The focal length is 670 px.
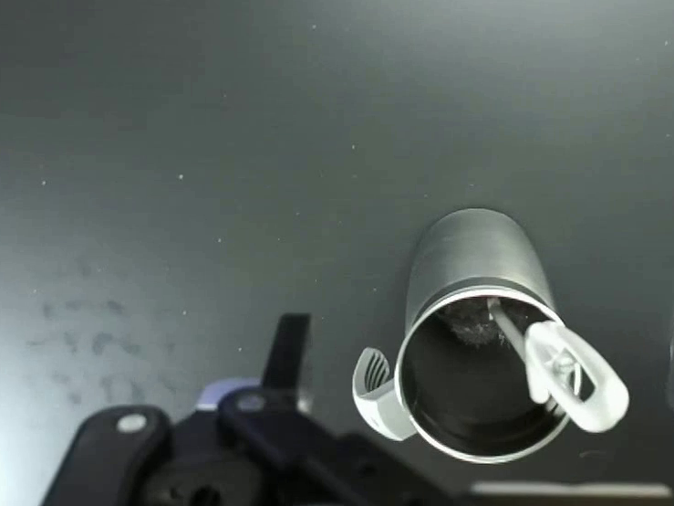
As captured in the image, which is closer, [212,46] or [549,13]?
[549,13]

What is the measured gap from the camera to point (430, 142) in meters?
0.516

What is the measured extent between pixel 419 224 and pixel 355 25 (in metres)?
0.159

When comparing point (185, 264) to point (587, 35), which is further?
point (185, 264)

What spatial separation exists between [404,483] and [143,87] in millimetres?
514

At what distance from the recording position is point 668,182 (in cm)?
49.2

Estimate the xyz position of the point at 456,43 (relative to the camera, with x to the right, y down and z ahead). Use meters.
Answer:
(0.089, -0.156, 0.499)

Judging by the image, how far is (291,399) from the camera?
0.402 feet

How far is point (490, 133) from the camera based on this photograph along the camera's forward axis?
50.7cm

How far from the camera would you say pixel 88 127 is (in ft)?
1.843

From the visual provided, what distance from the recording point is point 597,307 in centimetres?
51.8

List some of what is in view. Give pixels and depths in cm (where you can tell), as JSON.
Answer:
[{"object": "brush", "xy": [547, 344]}, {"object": "flask", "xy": [478, 250], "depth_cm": 41.6}]

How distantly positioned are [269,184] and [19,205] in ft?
0.726

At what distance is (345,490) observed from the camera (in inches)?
3.38

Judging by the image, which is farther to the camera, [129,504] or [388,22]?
[388,22]

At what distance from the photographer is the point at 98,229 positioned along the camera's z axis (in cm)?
57.9

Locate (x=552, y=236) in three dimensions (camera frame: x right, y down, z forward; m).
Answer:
(0.168, -0.013, 0.514)

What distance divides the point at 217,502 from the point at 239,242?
17.72 inches
